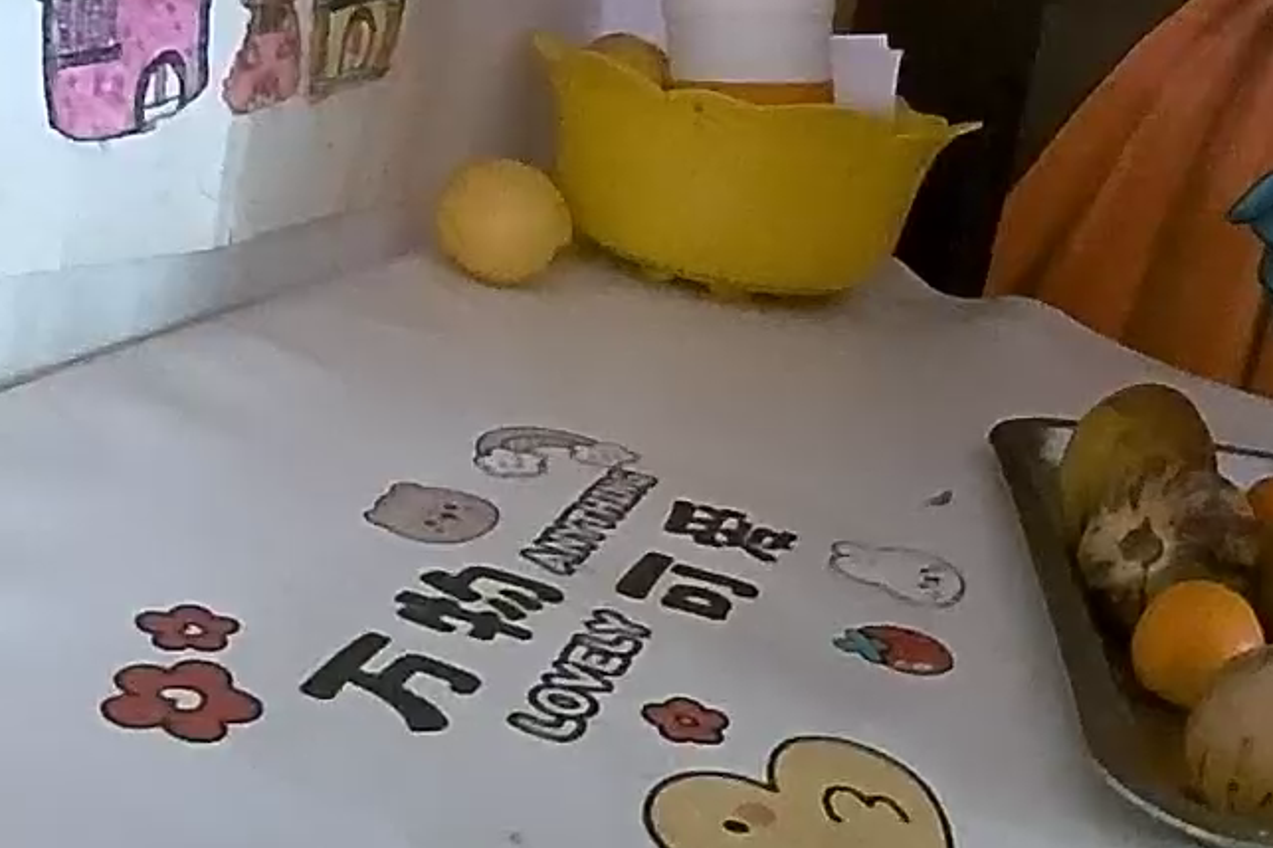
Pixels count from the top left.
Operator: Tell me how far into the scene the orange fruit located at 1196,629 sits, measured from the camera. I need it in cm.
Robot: 35.1 cm, roughly.
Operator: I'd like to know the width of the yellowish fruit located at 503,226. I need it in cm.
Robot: Just about 5.6 cm.
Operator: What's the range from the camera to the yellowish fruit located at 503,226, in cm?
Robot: Somewhere near 62.3 cm.
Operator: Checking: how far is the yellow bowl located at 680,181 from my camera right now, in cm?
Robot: It's about 64.4 cm away.
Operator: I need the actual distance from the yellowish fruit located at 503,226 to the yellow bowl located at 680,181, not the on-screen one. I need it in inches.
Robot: Approximately 3.3 in.
